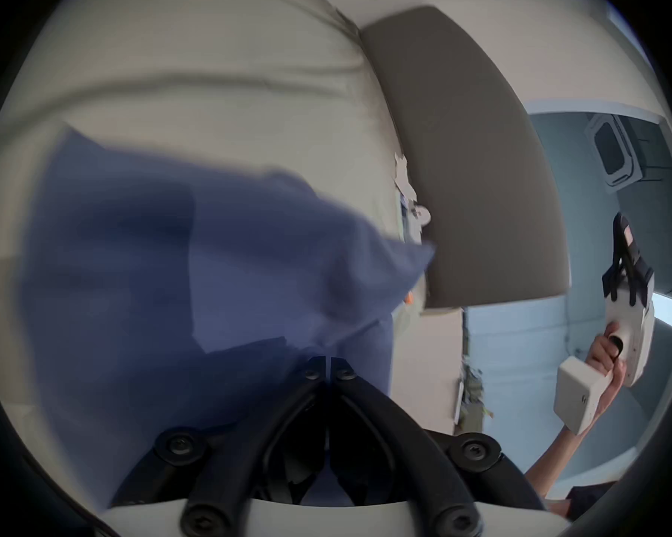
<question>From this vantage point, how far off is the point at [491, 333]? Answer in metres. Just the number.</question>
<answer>2.776</answer>
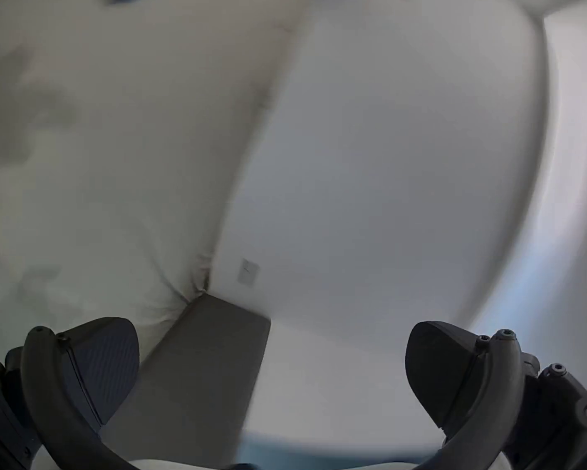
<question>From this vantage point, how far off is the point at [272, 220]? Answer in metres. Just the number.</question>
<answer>1.344</answer>
